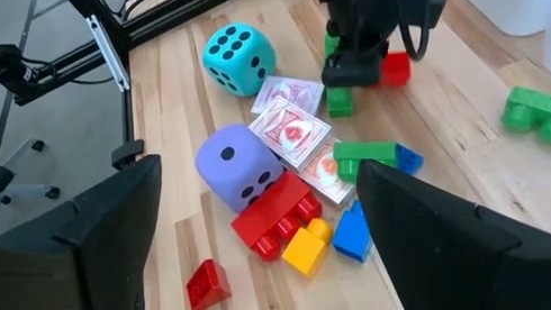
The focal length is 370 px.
If the teal die at x=240, y=55 were nudged slightly to the right from the camera's view, would the teal die at x=240, y=55 and the blue brick at x=352, y=237 end up closer together or further apart?
1) further apart 2) closer together
2) closer together
Shifting the blue brick at x=352, y=237 which way, left or right in the camera view, would widen the horizontal gap between it and the teal die at x=240, y=55?
1) right 2) left
1) right
